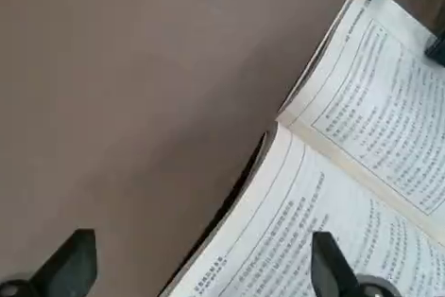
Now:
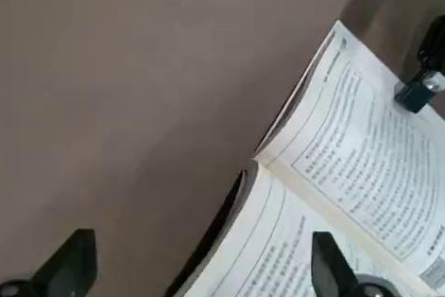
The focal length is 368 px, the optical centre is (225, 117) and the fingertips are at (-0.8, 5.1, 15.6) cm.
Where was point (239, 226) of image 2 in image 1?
[257, 183]
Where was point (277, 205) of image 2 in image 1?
[296, 163]
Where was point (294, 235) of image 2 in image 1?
[313, 191]
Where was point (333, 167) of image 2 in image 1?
[354, 126]
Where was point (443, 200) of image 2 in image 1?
out of view
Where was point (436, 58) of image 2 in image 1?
out of view
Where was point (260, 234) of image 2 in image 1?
[278, 189]
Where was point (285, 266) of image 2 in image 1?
[303, 219]
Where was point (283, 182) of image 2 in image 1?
[304, 140]
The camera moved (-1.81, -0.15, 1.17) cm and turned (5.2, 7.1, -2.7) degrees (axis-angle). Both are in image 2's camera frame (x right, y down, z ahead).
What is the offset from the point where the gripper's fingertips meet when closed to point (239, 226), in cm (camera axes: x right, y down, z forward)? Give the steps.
In image 1: (257, 183)
Lens distortion: small
Corrected for the turn = (257, 183) rotated by (-5.2, -7.1, 2.7) degrees = (207, 218)
Disparity in x = 207 - 239 = -32 px
Pixels from centre = 207 - 225 = -18 px
Depth = (focal length * move right - pixels from centre * move ahead) / disparity = (368 * (-1.81) - (-18) * 1.17) / (-32) = (-666.08 - (-21.06)) / (-32) = -645.02 / (-32) = 20.2 cm
Right of the camera = (x - centre x) * depth / focal length = (239 - 225) * 20.2 / 368 = 0.8 cm
Down from the camera = (y - centre y) * depth / focal length = (226 - 117) * 20.2 / 368 = 6.0 cm
Offset = (right, down, depth) - fingertips = (0.8, 6.0, 20.2) - (-0.8, 5.1, 15.6) = (1.6, 0.9, 4.6) cm
If I closed now, would that point be between the fingertips? no
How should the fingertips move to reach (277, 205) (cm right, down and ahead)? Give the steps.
In image 1: (296, 163)
Lens distortion: small
Corrected for the turn = (296, 163) rotated by (-5.2, -7.1, 2.7) degrees = (247, 199)
Disparity in x = 247 - 277 = -30 px
Pixels from centre = 247 - 225 = 22 px
Depth = (focal length * move right - pixels from centre * move ahead) / disparity = (368 * (-1.81) - 22 * 1.17) / (-30) = (-666.08 - 25.74) / (-30) = -691.82 / (-30) = 23.1 cm
Right of the camera = (x - centre x) * depth / focal length = (277 - 225) * 23.1 / 368 = 3.3 cm
Down from the camera = (y - centre y) * depth / focal length = (205 - 117) * 23.1 / 368 = 5.5 cm
Offset = (right, down, depth) - fingertips = (3.3, 5.5, 23.1) - (-0.8, 5.1, 15.6) = (4.1, 0.4, 7.5) cm
If I closed now, would that point be between the fingertips? no
